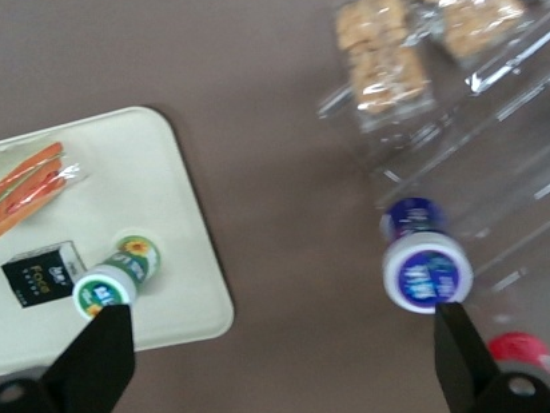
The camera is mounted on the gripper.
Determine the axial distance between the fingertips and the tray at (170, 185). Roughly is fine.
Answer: 15 inches.
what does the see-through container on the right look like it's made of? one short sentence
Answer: It looks like it's made of clear plastic.
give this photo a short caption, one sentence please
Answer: A robot gripper hovers over a table with a pale tray of small items on the left and a clear plastic container of packaged goods on the right.
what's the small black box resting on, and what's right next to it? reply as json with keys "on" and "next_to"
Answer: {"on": "pale tray", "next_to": "green and white bottle"}
